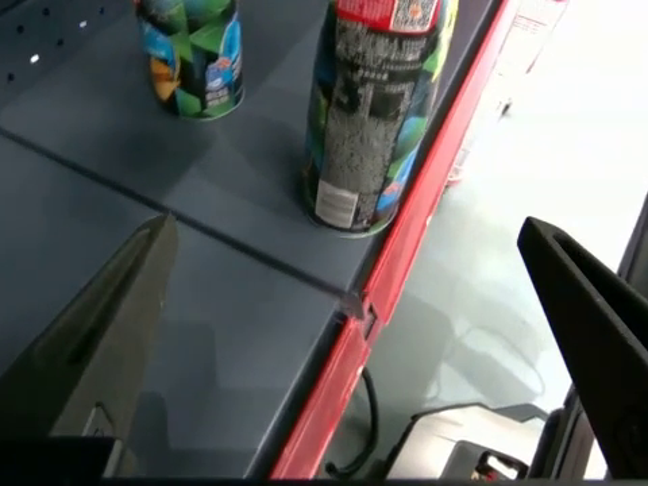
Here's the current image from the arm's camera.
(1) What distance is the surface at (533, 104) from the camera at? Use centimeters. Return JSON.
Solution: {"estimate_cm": 181.8}
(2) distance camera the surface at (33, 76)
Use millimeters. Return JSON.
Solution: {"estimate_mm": 337}
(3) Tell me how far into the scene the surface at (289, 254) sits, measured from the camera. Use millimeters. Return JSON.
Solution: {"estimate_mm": 280}
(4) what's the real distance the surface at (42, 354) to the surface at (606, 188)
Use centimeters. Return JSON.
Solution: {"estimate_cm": 187.4}
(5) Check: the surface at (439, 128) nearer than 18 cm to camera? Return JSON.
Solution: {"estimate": false}
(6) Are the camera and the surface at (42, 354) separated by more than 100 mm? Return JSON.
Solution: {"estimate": false}
